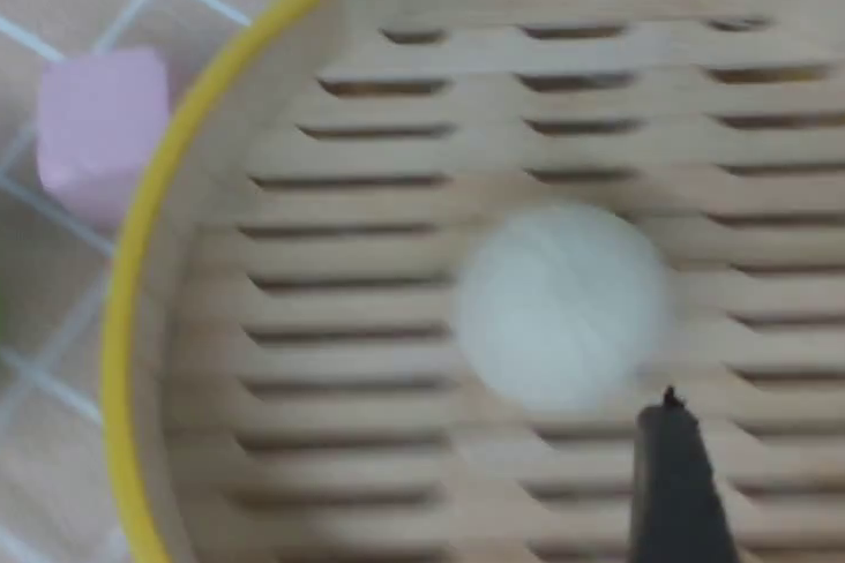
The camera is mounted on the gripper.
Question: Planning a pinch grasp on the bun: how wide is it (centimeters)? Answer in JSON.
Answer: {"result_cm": 5.1}

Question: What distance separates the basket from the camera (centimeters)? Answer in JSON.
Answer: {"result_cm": 23.5}

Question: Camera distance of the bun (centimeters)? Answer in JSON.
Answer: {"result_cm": 22.7}

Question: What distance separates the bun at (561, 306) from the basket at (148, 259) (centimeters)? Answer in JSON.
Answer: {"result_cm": 9.3}

